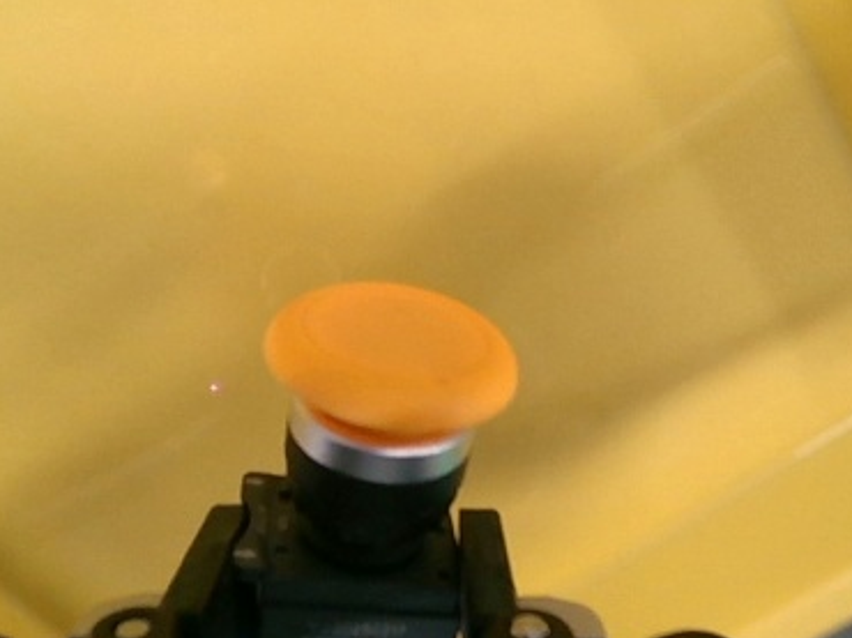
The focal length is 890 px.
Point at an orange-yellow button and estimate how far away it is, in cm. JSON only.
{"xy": [390, 362], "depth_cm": 12.7}
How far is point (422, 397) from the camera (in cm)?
12.3
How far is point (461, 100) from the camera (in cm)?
17.3
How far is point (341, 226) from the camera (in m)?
0.181
